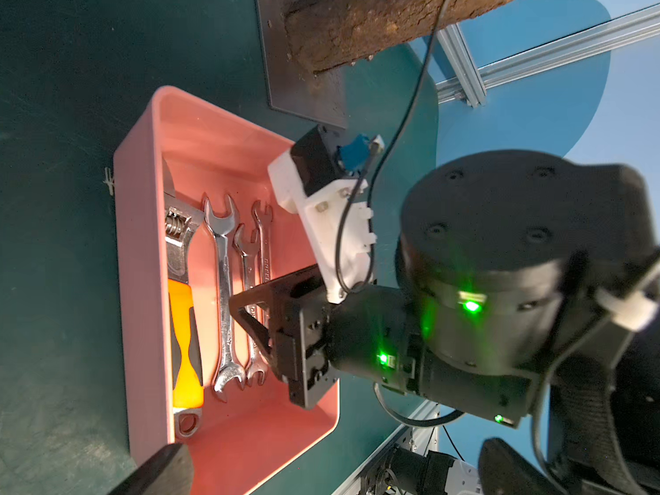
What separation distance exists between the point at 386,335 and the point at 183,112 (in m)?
0.16

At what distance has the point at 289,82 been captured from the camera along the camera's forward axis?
329 mm

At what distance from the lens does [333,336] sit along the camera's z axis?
6.98 inches

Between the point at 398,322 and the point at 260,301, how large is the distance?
0.329 feet

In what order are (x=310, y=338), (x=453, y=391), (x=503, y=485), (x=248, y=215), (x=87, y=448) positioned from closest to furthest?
(x=503, y=485)
(x=453, y=391)
(x=310, y=338)
(x=87, y=448)
(x=248, y=215)

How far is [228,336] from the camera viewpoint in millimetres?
266

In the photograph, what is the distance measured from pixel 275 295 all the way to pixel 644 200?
0.16 metres

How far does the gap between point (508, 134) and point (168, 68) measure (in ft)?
2.19

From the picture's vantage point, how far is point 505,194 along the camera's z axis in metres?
0.09

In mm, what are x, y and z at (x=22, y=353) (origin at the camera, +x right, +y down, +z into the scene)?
(-174, 56, 170)

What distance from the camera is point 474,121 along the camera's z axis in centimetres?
68.3

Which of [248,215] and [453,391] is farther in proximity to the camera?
[248,215]

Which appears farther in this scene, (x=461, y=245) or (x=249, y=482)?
(x=249, y=482)

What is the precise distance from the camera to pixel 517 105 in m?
0.64

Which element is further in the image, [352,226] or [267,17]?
[267,17]

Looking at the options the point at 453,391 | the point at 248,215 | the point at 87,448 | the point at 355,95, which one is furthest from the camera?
the point at 355,95

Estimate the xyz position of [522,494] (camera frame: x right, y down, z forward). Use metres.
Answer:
(0.044, 0.053, 0.063)

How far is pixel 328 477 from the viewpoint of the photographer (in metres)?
0.40

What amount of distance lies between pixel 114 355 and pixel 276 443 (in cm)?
13.7

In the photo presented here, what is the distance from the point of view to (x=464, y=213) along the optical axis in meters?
0.09

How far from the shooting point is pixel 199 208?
0.25 metres

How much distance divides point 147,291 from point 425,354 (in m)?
0.15

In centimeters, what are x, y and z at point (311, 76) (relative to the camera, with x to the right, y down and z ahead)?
(-2.1, -18.5, 35.6)
